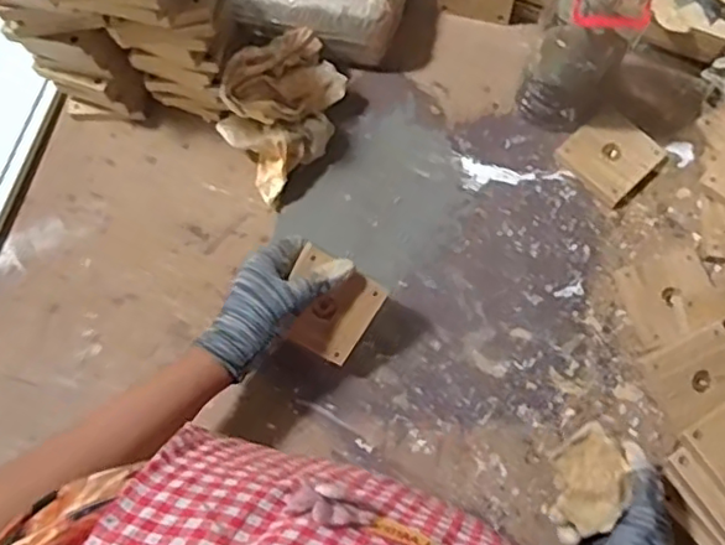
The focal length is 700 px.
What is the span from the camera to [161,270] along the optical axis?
0.708 m

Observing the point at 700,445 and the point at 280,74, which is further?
the point at 280,74

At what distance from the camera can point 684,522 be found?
0.594 m

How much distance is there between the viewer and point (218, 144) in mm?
764

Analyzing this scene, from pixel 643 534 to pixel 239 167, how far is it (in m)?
0.516

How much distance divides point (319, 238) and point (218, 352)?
204mm

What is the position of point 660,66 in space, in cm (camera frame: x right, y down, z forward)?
(32.8, -22.7, 77.3)

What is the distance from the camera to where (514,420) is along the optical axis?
2.121ft

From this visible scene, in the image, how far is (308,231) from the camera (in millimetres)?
725

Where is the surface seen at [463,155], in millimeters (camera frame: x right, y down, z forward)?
(108, -125, 751)

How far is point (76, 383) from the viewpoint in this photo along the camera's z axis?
2.169ft

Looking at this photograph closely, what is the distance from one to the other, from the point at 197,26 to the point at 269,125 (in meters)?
0.125

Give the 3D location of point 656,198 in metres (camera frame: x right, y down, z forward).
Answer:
(0.307, -0.077, 0.731)

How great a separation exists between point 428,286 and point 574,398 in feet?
0.572

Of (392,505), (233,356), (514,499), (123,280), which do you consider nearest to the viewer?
(392,505)

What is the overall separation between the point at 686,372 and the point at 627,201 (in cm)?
19.2

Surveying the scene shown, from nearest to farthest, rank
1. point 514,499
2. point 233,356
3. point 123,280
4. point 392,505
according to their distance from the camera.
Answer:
1. point 392,505
2. point 233,356
3. point 514,499
4. point 123,280

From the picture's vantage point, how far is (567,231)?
718 millimetres

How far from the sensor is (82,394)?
660mm

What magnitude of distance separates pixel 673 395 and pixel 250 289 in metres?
0.391

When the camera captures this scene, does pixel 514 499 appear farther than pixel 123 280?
No

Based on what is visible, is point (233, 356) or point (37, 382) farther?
point (37, 382)

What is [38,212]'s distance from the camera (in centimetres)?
73.8
